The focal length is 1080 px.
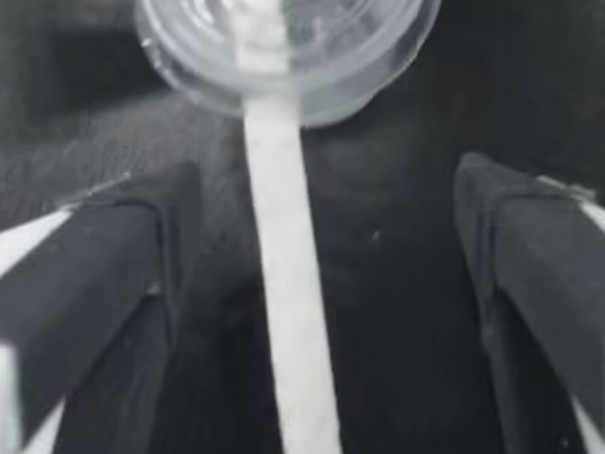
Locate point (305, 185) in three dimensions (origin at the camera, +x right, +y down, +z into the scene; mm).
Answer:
(1, -7, 179)

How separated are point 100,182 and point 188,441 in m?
0.047

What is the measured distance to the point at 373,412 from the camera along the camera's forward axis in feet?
0.542

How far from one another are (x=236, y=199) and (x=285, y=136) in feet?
0.044

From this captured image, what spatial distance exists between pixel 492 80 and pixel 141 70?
0.199 feet

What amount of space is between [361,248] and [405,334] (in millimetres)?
16

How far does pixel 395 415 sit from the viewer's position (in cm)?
16.5

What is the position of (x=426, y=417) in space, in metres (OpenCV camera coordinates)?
(0.019, 0.029, 0.164)

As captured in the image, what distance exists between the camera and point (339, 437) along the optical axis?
165 mm

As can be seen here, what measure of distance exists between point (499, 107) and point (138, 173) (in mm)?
61

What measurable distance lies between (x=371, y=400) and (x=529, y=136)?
50mm

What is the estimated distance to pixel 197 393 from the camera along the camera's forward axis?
17.0cm

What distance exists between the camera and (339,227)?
0.176 m

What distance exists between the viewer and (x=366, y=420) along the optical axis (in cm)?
16.5

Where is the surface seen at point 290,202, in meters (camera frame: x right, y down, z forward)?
(-0.002, -0.004, 0.178)

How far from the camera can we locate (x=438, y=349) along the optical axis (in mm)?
167

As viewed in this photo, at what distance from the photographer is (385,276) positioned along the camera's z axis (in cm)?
17.2

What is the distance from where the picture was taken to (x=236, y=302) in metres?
0.174
